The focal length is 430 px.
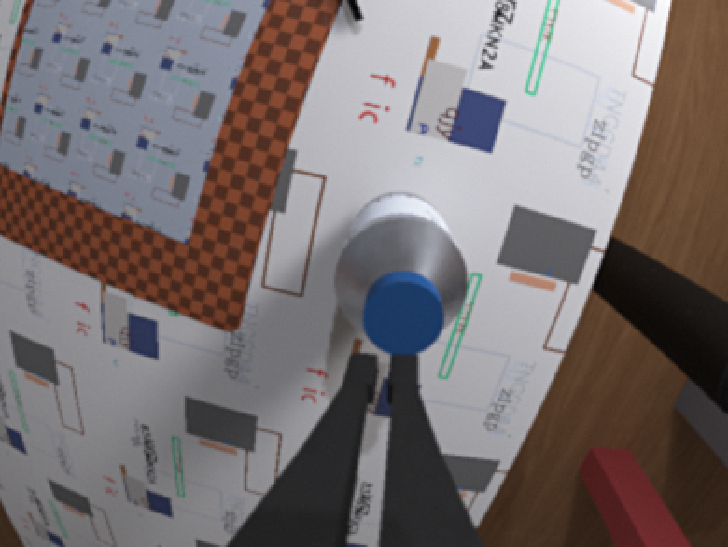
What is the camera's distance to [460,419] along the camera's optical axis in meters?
0.32

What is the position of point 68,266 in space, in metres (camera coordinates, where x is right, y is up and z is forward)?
(-0.241, 0.007, 0.296)

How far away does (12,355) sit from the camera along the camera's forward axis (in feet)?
1.09

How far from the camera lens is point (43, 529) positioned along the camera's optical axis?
0.43 metres

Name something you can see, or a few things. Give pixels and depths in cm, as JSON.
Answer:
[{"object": "bottle", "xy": [400, 256], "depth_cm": 17.1}]

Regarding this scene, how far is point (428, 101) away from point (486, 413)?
9.08 inches

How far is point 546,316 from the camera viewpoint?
0.937ft

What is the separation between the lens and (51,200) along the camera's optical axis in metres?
0.28

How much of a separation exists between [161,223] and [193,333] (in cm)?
8.4

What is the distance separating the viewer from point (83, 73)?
248 mm

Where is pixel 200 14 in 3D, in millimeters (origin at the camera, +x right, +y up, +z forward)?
(-110, 167, 234)

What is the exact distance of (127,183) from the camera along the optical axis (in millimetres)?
272

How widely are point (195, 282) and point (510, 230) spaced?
8.62 inches

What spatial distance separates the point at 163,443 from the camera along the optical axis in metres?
0.35
